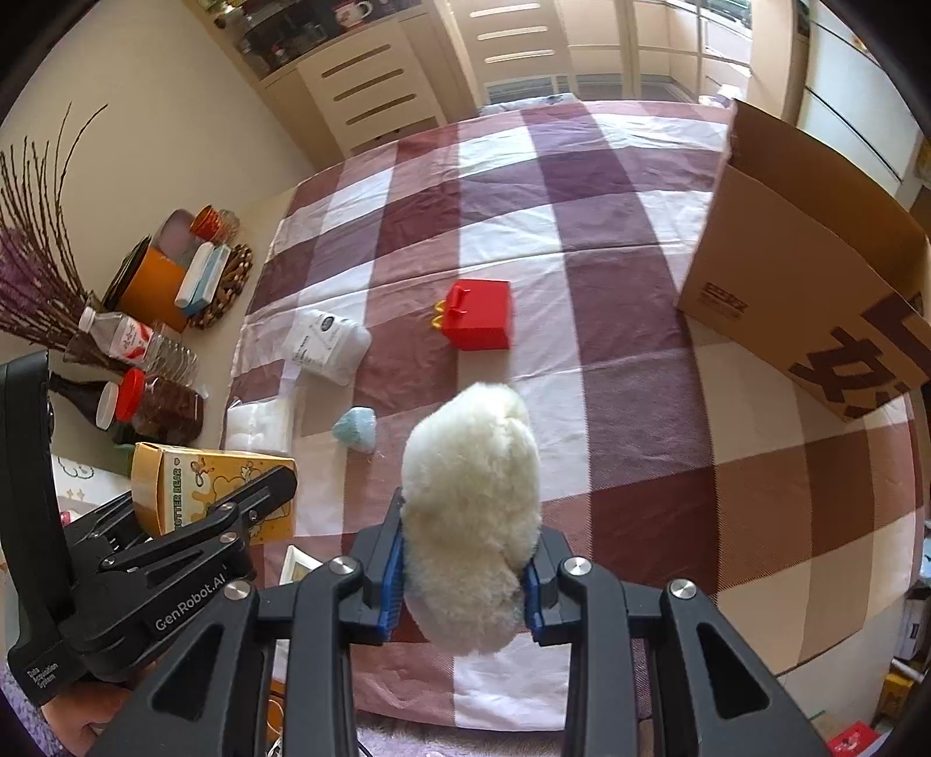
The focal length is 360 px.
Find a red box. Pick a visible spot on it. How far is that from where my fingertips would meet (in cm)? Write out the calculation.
Where the fingertips would meet: pixel (461, 501), depth ~ 12.9 cm
Red box: pixel (476, 306), depth ~ 28.4 cm
Forward = object depth - fingertip depth = 28.4 - 12.9 = 15.5 cm
Right of the fingertips ~ 1.4 cm
Down from the fingertips ~ -11.6 cm
Straight-line distance = sqrt(forward**2 + right**2 + down**2) = sqrt(15.5**2 + 1.4**2 + (-11.6)**2) = 19.4 cm
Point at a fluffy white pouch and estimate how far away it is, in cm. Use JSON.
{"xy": [470, 466], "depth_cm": 8.3}
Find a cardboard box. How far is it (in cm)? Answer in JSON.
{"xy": [176, 482], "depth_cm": 10.9}
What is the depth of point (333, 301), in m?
0.390
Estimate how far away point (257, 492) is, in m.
0.143
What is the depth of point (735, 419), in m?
0.228
